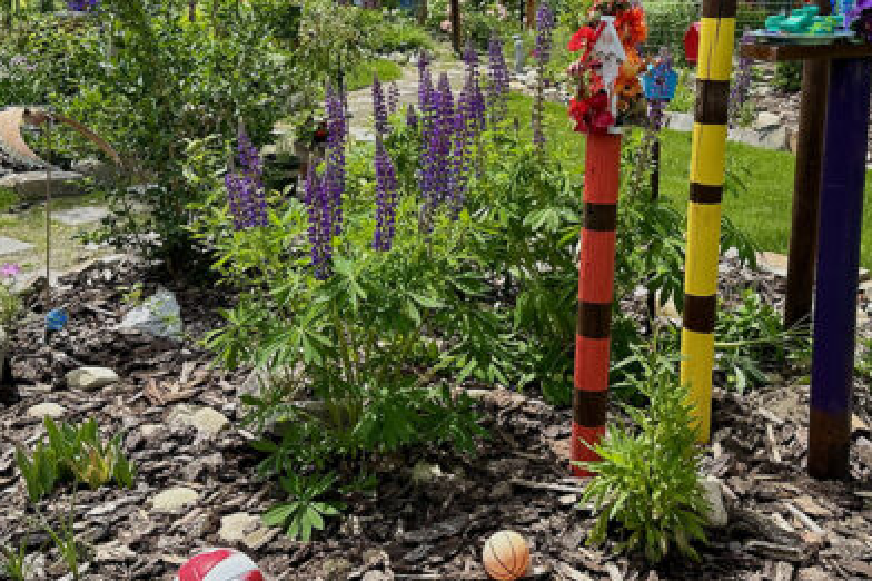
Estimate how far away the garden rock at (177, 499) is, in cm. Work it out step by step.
Endpoints: (148, 501), (198, 501)
Real span ≈ 14.0 cm
Span in pixels = 198 - 148 = 50 px
Focal length ≈ 970 px
Distance = focal length × real span / span in pixels = 970 × 14.0 / 50 = 271.6 cm
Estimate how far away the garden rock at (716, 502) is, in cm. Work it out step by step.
Endpoints: (709, 476), (719, 529)
Real span ≈ 14.2 cm
Span in pixels = √((719 - 709)² + (529 - 476)²) = 54 px
Distance = focal length × real span / span in pixels = 970 × 14.2 / 54 = 255.1 cm
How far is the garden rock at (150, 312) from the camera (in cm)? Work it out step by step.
Endpoints: (115, 327), (183, 327)
Real span ≈ 26.7 cm
Span in pixels = 183 - 115 = 68 px
Distance = focal length × real span / span in pixels = 970 × 26.7 / 68 = 380.9 cm
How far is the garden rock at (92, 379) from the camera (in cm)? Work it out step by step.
Endpoints: (64, 379), (120, 379)
Real span ≈ 19.3 cm
Span in pixels = 120 - 64 = 56 px
Distance = focal length × real span / span in pixels = 970 × 19.3 / 56 = 334.3 cm
